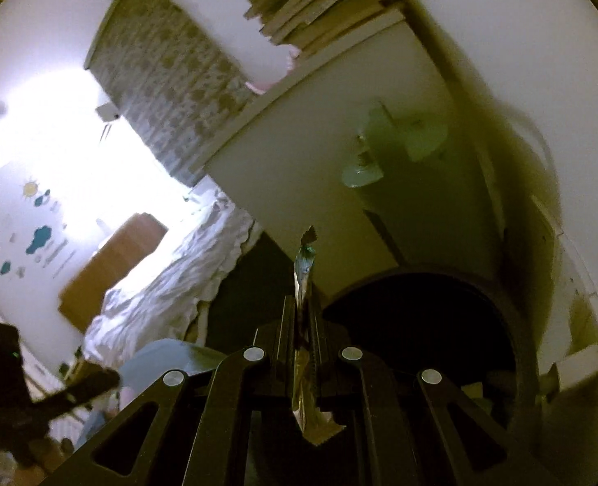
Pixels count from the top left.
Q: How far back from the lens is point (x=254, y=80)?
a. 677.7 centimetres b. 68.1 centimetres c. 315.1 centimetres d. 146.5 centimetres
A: d.
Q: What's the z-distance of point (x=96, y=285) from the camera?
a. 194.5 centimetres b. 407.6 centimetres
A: a.
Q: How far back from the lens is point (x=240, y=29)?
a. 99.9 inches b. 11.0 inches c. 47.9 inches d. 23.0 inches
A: c.
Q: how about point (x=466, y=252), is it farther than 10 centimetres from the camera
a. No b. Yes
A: b.
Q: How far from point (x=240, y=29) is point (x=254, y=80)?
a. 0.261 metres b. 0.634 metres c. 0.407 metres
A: c.
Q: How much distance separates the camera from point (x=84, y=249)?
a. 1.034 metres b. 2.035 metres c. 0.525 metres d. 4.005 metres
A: b.
